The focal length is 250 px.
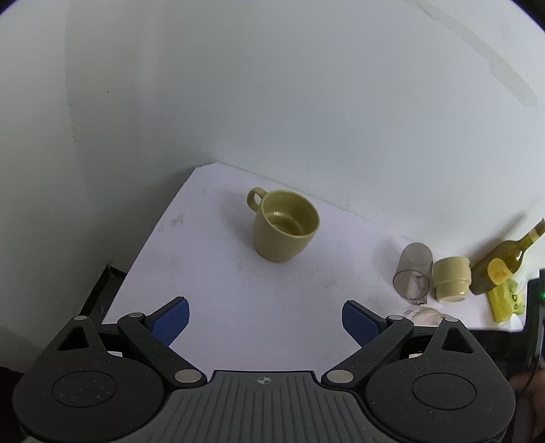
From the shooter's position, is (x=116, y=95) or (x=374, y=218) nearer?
(x=116, y=95)

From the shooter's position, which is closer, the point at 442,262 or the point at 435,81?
the point at 435,81

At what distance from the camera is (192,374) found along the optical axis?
6.1 cm

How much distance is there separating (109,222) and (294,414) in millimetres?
892

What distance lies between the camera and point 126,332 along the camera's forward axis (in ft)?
0.257

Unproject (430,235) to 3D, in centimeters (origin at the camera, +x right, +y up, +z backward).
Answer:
(41.0, 0.7, -54.8)

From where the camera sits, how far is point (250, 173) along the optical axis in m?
0.535

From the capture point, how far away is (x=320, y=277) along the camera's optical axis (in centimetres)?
43.1

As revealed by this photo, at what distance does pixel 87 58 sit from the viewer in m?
0.339

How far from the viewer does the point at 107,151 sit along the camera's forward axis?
52.7 cm

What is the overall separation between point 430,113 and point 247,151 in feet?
1.179

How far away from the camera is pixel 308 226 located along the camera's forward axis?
1.384 ft

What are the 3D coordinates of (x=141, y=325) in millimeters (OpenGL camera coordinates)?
(-47, -33, -85)

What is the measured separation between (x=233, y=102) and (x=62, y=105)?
40.8 cm

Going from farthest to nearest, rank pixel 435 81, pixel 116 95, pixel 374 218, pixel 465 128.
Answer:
pixel 374 218 > pixel 116 95 > pixel 465 128 > pixel 435 81

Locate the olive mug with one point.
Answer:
[282,224]

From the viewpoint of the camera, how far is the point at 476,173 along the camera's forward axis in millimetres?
392

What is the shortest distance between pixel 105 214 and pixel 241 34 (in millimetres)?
685
